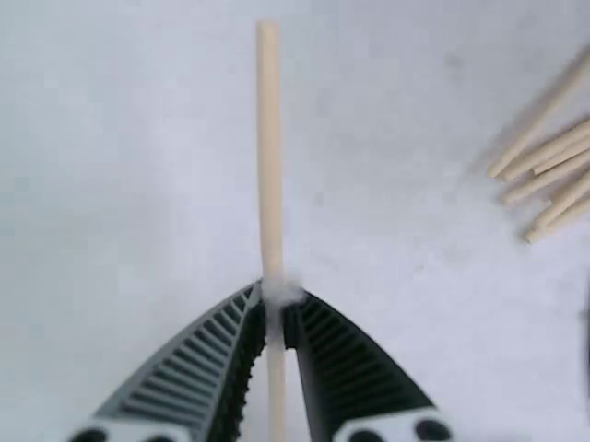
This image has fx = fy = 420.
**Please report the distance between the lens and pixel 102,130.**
186 mm

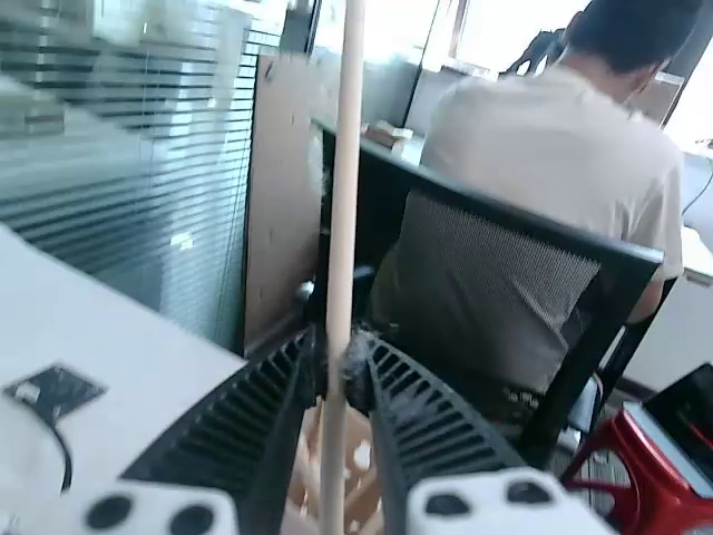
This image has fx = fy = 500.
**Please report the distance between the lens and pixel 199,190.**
1030 mm

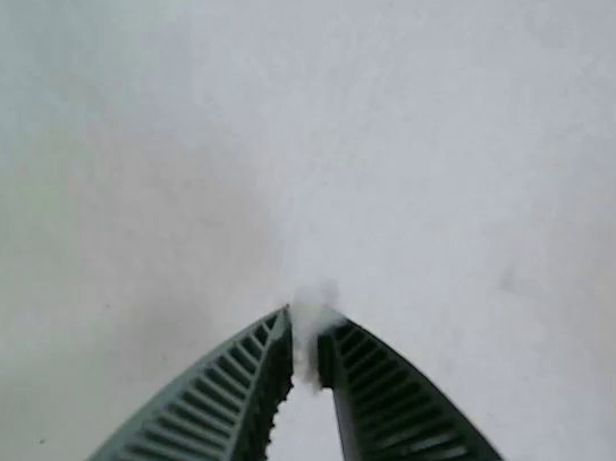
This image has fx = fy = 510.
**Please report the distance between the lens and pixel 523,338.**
153 mm

